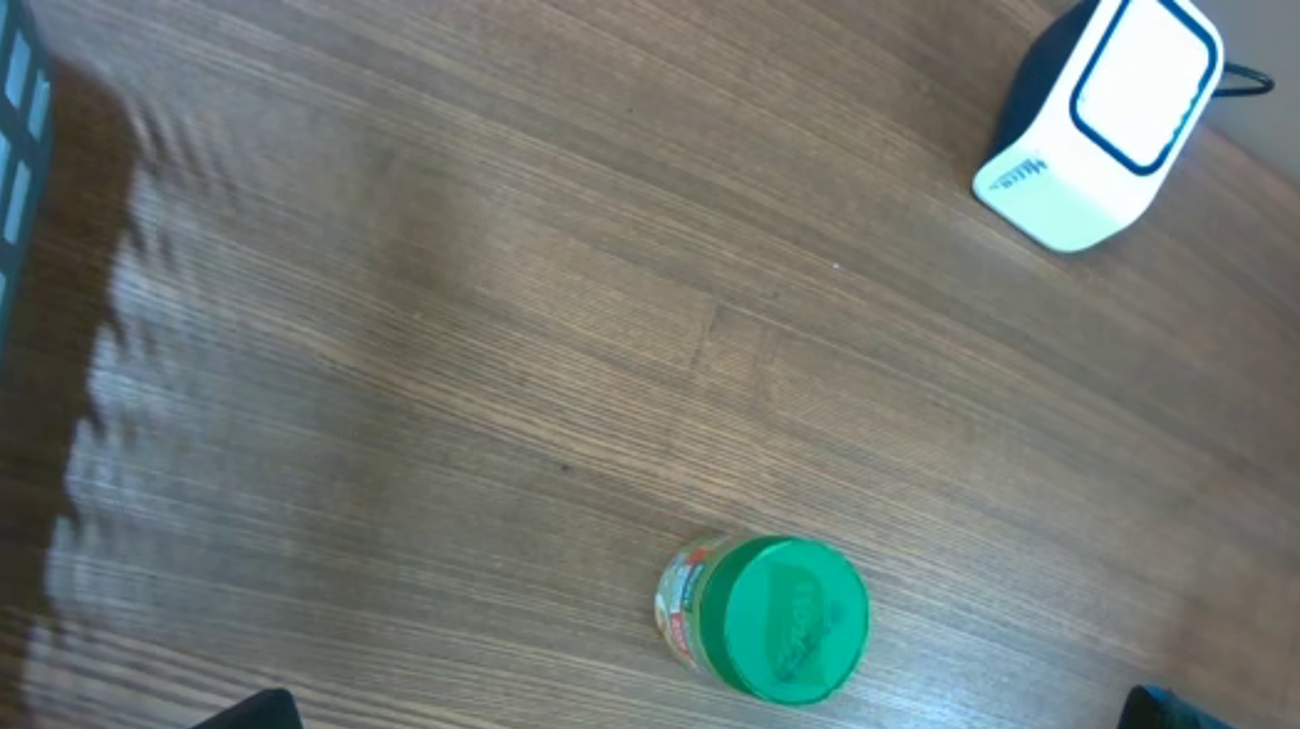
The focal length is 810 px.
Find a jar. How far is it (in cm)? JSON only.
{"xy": [765, 606], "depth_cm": 30.9}
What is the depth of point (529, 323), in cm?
36.9
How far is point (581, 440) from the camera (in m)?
0.374
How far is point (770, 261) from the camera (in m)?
0.420
